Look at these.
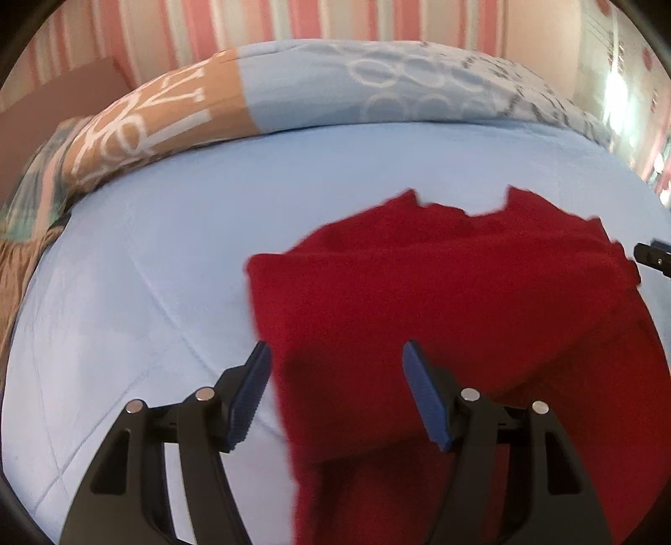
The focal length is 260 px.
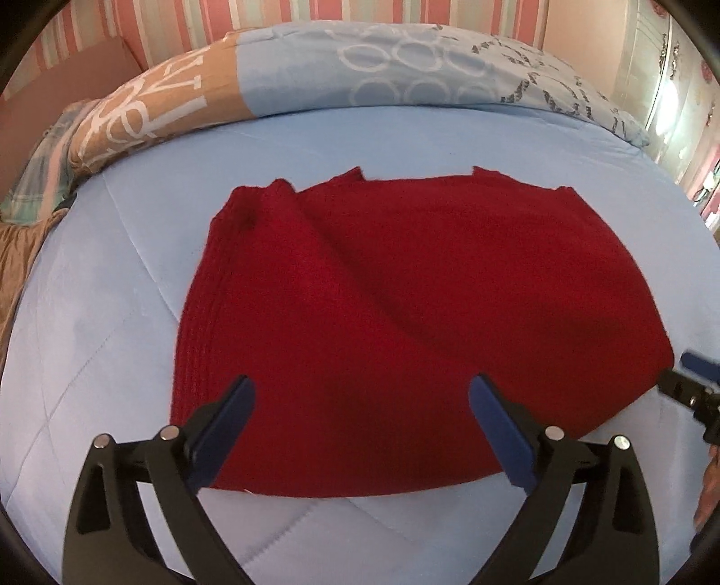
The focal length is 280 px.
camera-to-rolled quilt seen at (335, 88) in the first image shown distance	36.3 cm
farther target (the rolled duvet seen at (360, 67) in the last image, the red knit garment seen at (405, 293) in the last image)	the rolled duvet
